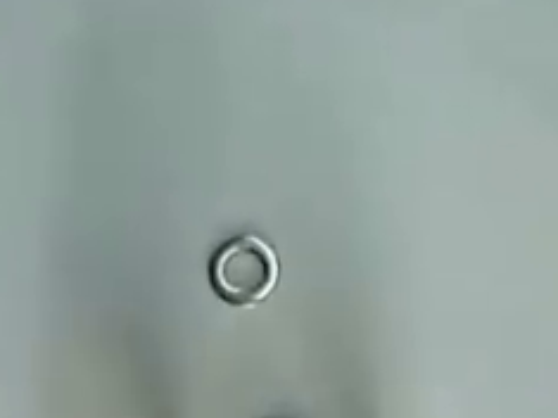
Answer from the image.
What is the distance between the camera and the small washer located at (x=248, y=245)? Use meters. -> Approx. 0.135 m.
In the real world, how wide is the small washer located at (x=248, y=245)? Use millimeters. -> Approx. 18 mm.
